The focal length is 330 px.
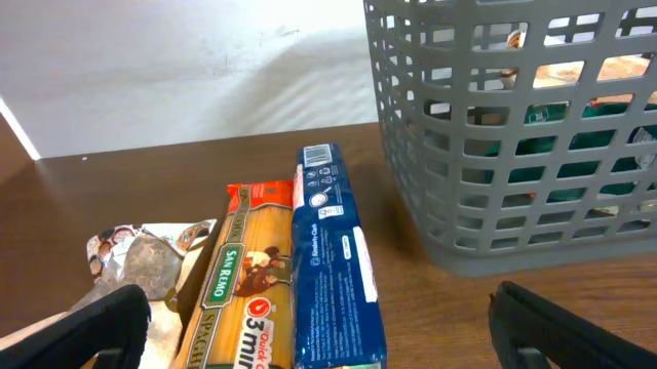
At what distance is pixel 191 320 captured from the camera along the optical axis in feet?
0.873

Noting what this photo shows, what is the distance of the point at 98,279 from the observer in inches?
12.25

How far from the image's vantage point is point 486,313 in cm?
27.2

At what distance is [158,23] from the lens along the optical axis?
0.523 m

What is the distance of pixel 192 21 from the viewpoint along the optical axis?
0.523 meters

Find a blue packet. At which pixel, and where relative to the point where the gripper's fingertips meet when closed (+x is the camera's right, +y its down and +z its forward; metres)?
[331, 256], offset (0.001, 0.019, 0.149)

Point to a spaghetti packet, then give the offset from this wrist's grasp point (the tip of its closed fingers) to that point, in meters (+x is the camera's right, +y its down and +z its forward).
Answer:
(241, 292), offset (-0.074, 0.057, 0.185)

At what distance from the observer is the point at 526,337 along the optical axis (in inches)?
3.25

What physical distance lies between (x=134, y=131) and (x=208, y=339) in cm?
51.2

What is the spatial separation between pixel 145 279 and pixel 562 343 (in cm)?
32.3

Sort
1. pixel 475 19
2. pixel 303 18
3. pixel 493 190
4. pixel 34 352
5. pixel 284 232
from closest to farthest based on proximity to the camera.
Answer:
pixel 34 352 < pixel 475 19 < pixel 493 190 < pixel 284 232 < pixel 303 18

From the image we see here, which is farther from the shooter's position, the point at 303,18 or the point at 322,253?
the point at 303,18

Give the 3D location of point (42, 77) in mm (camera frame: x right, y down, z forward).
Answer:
(-491, -185, 562)

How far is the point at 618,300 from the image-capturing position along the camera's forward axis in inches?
10.56

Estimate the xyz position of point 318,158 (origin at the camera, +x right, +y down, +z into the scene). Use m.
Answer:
(-0.013, -0.030, 0.368)

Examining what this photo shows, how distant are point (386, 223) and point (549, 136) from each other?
0.199 m

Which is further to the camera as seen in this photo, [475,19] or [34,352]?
[475,19]

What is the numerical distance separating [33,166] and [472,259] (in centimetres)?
76.5

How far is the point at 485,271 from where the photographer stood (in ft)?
0.979
